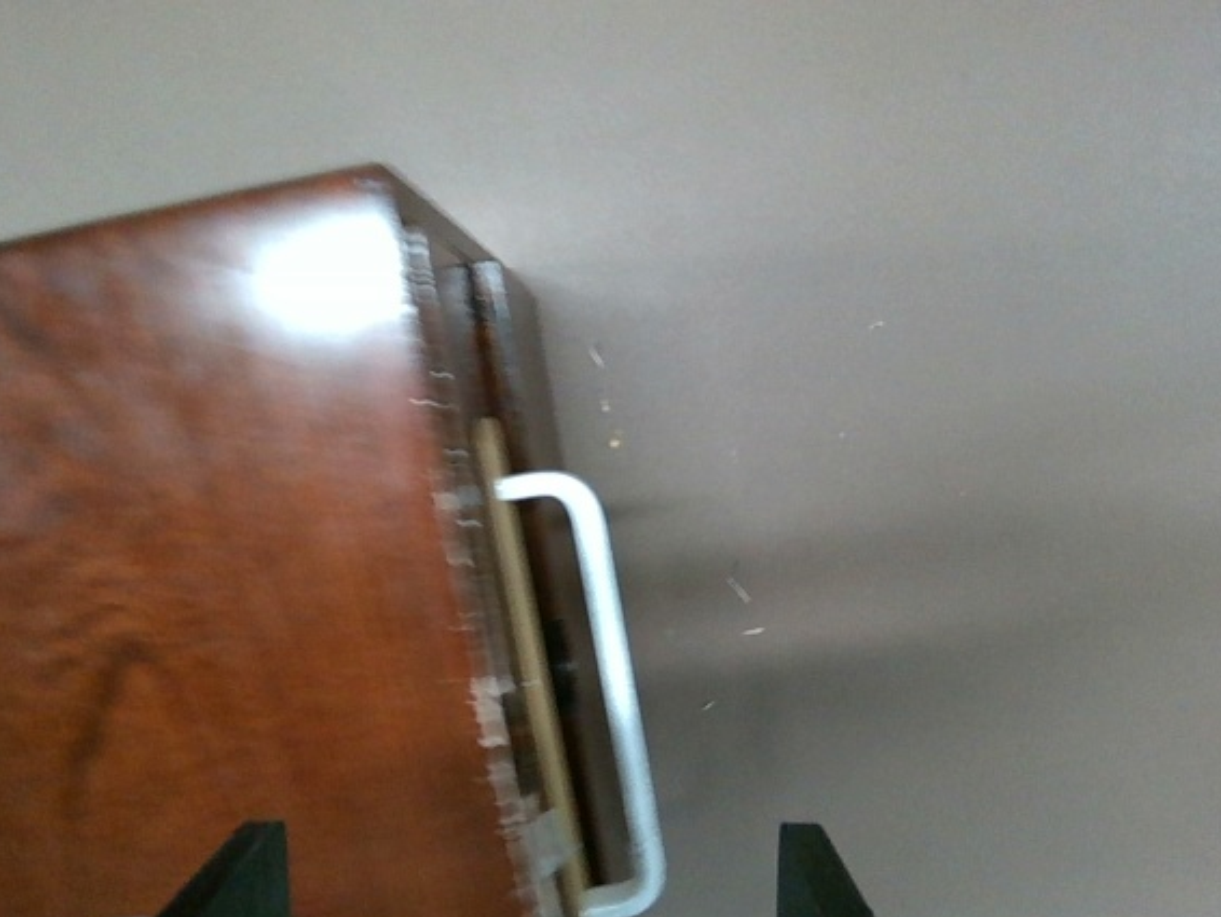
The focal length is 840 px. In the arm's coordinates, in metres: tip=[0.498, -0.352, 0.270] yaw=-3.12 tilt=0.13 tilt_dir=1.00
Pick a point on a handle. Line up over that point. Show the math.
Handle: pixel (607, 905)
Going straight down, the gripper lands at: (588, 615)
Offset right in the picture ≈ 0.007 m
Offset up in the picture ≈ -0.098 m
Picture right, in the arm's axes = (cos(yaw), sin(yaw)) = (cos(-3.12), sin(-3.12)) = (-1.000, -0.022)
Picture up, in the arm's axes = (-sin(yaw), cos(yaw)) = (0.022, -1.000)
Move = offset right * picture right + offset up * picture up = 0.007 * (-1.000, -0.022) + (-0.098) * (0.022, -1.000) = (-0.009, 0.098) m
New position = tip + move = (0.498, -0.352) + (-0.009, 0.098) = (0.489, -0.254) m
Length of the move = sqrt((-0.009)^2 + 0.098^2) = 0.098 m
Lined up already (within 0.02 m)? 0.098 >= 0.02, so no
